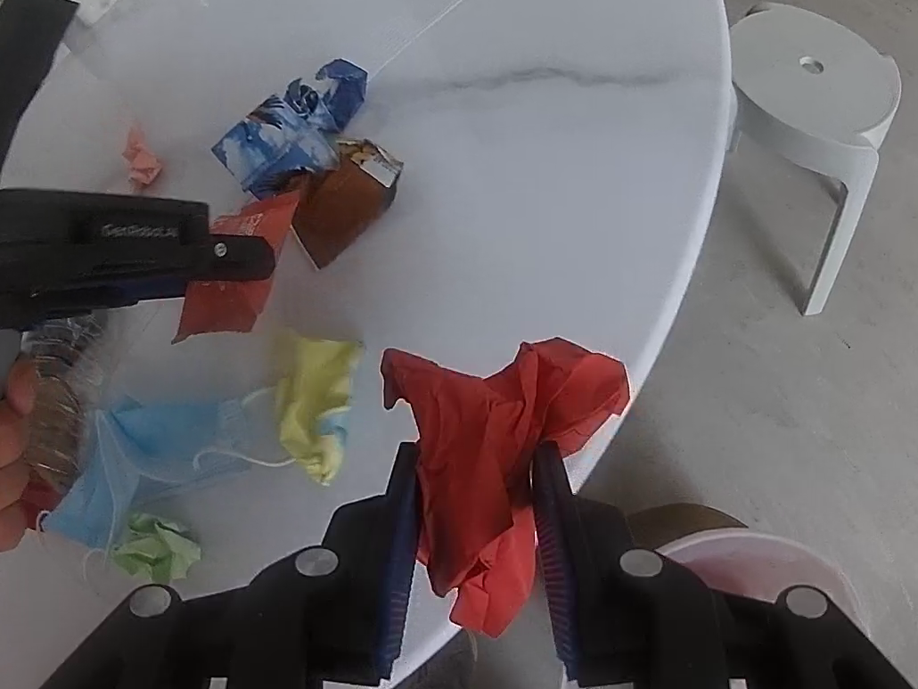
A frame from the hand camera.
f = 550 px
Asked which side of the green paper ball the yellow wrapper is on, which answer would be the truth, left or right?
right

If the yellow wrapper is tapped gently on its left side as the camera sees it, so it shifts a bit, are the green paper ball and the yellow wrapper further apart or closer together afterwards?
further apart

In a coordinate system for this image where y increases upward, would the yellow wrapper get a lower y value than the green paper ball?
no

Stitching this image onto the right end of a panorama, would the blue face mask sit nearer the stitch line than the far edge?
yes

